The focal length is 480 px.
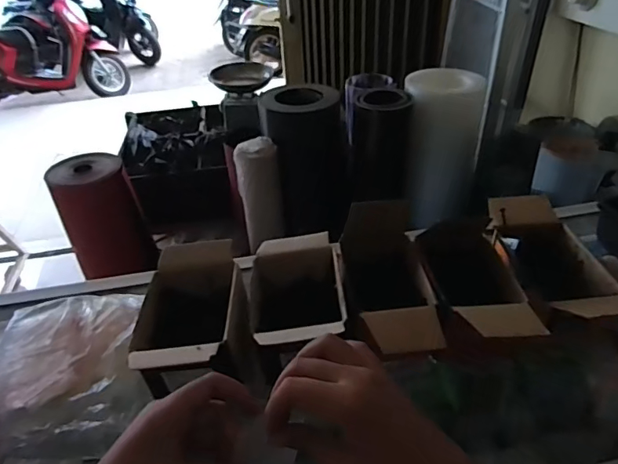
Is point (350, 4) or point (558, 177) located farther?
point (350, 4)

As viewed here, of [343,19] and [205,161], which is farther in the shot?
[343,19]

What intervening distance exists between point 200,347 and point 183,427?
123 mm

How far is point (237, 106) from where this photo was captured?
81.75 inches

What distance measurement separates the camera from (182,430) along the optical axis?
30.8cm

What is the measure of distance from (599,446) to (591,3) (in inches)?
56.21

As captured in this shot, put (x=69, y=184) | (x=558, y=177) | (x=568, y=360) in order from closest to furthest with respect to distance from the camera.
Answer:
(x=568, y=360), (x=558, y=177), (x=69, y=184)

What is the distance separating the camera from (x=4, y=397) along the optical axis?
492mm

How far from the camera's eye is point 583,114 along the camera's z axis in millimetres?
1725

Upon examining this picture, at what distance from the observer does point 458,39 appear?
202.1cm

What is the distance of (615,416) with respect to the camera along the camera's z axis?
0.547 meters

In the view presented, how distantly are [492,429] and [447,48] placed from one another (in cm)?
198.2

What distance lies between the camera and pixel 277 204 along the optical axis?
57.25 inches

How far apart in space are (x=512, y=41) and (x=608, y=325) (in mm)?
1485

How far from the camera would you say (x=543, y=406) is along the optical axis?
549mm

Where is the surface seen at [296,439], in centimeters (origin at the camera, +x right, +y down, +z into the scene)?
(-0.7, 12.8, 29.7)

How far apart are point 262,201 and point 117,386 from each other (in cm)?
98.1

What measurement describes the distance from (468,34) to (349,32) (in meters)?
0.766

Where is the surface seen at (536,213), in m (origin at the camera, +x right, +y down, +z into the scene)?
(0.286, -0.023, 0.609)

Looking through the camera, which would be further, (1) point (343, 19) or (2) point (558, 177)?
(1) point (343, 19)

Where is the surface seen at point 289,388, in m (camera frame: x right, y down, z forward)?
(-0.012, 0.094, 0.291)

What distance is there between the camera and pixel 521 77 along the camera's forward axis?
1.790 m

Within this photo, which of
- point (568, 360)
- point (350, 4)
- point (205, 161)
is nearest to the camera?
point (568, 360)
